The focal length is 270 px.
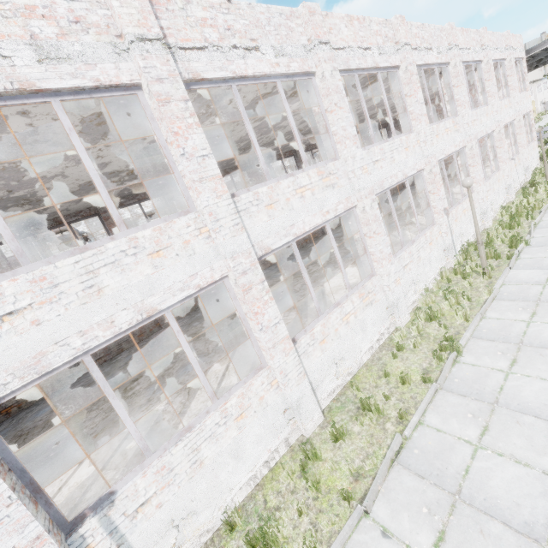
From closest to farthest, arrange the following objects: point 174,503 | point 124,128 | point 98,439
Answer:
1. point 174,503
2. point 124,128
3. point 98,439

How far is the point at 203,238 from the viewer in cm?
505

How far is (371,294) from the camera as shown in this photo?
7996 millimetres

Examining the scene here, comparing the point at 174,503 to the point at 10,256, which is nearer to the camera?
the point at 174,503

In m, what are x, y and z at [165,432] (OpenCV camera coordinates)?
(-2.48, 3.64, 6.27)

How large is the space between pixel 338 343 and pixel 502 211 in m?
13.4

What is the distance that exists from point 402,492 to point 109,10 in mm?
8966

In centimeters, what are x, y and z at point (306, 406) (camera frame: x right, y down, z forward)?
(74, 297, 616)

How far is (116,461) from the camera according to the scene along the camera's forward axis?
598 cm

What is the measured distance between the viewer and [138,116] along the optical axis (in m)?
6.19

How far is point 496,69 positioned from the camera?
2020 cm

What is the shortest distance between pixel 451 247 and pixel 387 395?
744 cm

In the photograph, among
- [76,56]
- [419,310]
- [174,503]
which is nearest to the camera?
[76,56]

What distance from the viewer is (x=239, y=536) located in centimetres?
480

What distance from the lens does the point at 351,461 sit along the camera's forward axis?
5262mm

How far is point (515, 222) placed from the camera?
11.9m

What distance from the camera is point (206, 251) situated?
5.08 meters

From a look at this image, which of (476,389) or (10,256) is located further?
(10,256)

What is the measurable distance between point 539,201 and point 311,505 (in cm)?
1657

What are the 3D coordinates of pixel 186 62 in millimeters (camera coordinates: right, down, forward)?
(-1585, -3828, 4949)

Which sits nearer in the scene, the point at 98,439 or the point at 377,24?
the point at 98,439

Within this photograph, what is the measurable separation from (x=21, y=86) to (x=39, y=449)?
29.9 ft

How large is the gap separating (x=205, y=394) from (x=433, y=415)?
526 cm
